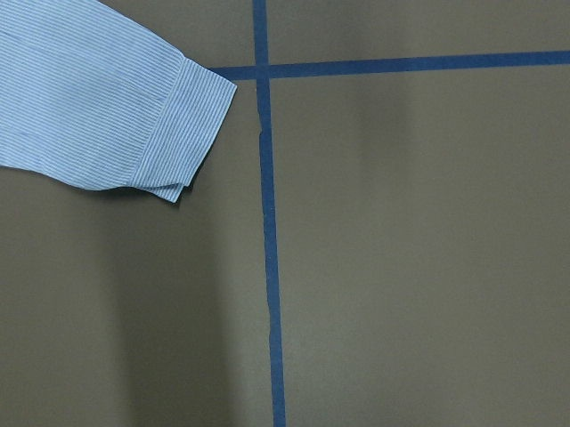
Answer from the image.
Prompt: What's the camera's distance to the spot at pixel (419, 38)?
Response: 308 millimeters

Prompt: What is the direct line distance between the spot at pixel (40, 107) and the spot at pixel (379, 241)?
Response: 281 millimeters

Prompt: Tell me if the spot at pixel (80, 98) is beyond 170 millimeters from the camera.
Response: Yes

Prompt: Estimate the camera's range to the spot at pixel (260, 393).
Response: 334 millimeters

